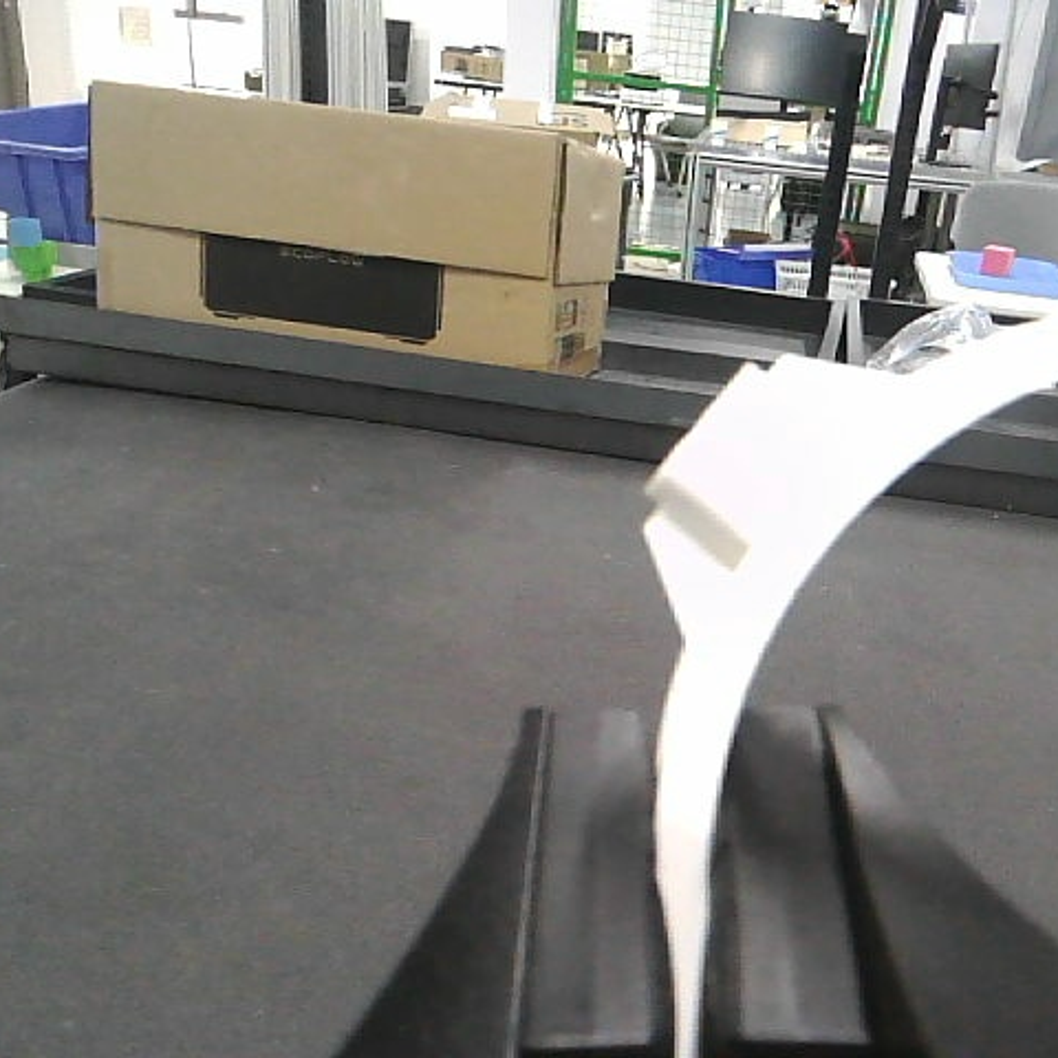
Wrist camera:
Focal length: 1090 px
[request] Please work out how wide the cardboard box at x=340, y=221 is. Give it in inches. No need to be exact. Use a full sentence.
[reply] The cardboard box at x=340, y=221 is approximately 8 inches in width.
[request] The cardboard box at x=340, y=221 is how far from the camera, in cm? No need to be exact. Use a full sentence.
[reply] Looking through the camera, the cardboard box at x=340, y=221 is about 102 centimetres away.
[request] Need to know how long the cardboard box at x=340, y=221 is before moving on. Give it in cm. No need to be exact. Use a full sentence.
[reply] The overall length of the cardboard box at x=340, y=221 works out to 51 centimetres.
